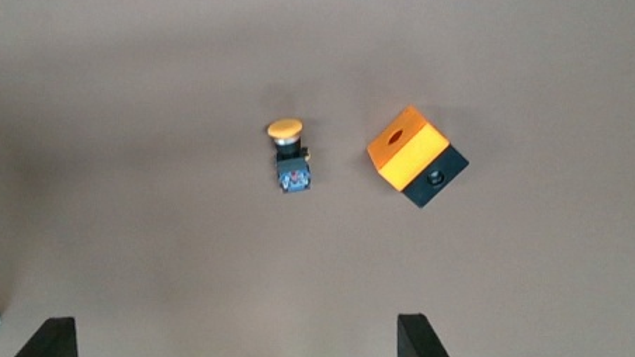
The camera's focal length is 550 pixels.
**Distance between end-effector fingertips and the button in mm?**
Around 448 millimeters to the button.

